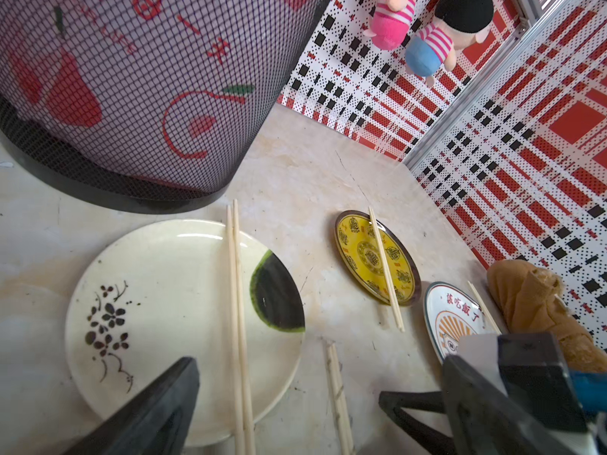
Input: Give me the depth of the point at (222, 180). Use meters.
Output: ~0.260 m
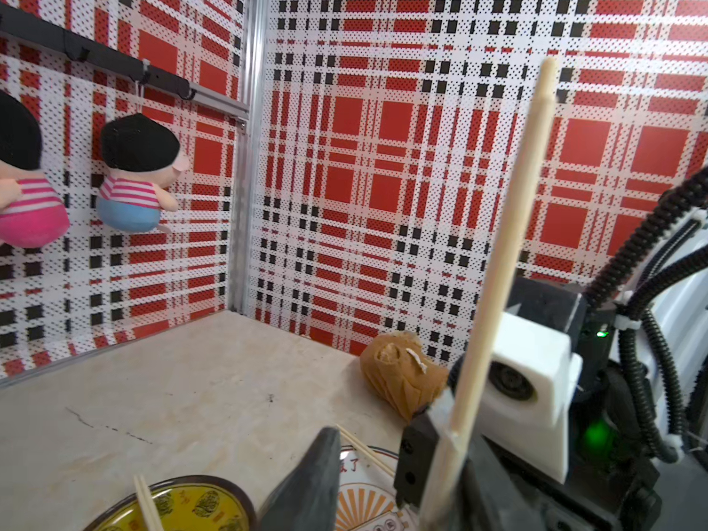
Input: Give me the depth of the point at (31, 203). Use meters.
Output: ~0.433 m
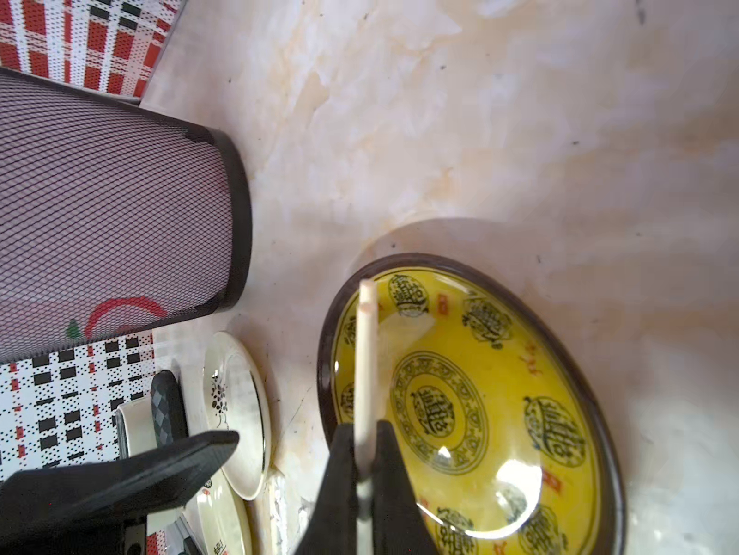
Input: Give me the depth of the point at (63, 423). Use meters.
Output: ~0.573 m
